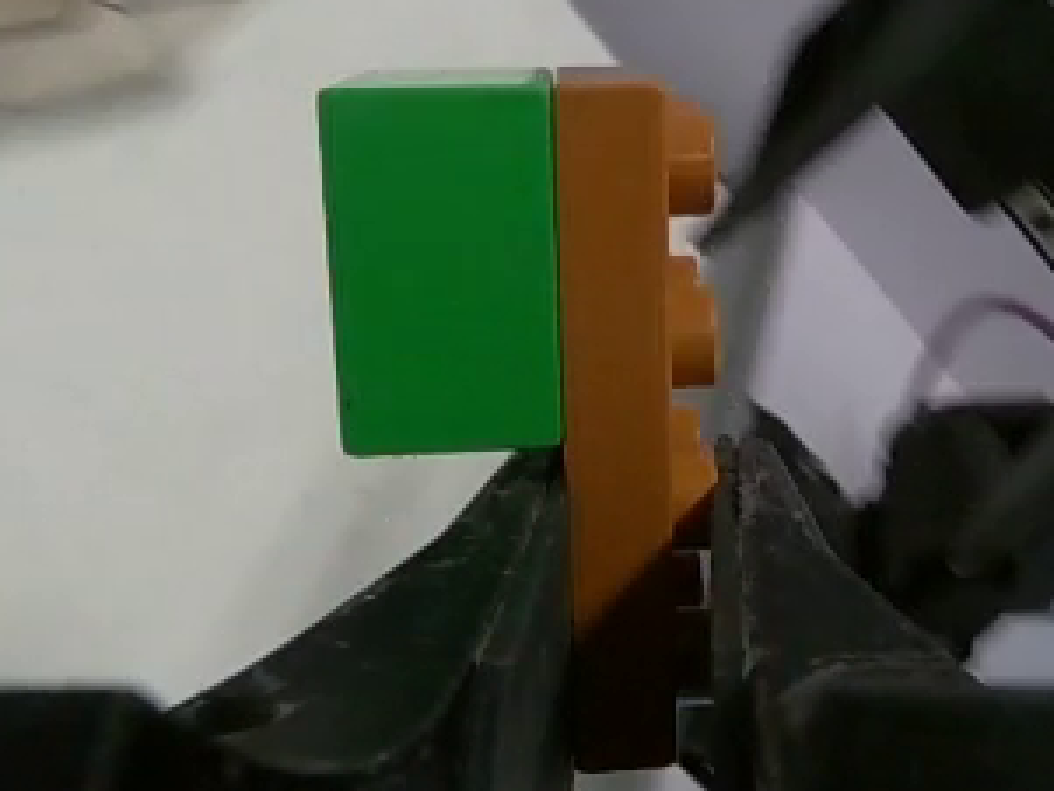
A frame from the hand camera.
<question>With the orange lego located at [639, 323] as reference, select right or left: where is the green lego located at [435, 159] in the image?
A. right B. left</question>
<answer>B. left</answer>
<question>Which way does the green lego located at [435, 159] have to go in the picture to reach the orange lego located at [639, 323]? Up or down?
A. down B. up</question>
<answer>A. down</answer>
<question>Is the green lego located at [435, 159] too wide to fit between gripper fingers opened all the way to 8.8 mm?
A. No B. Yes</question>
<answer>B. Yes</answer>
